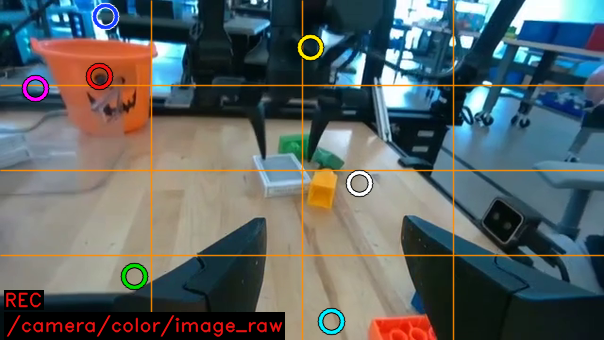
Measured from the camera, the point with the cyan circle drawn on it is 25.5 cm away.
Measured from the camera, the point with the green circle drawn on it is 27.2 cm away.
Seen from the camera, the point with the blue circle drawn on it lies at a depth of 89.9 cm.
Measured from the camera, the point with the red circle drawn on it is 45.1 cm away.
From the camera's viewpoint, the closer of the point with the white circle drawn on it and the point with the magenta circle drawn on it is the point with the white circle drawn on it.
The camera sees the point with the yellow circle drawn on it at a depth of 32.4 cm.
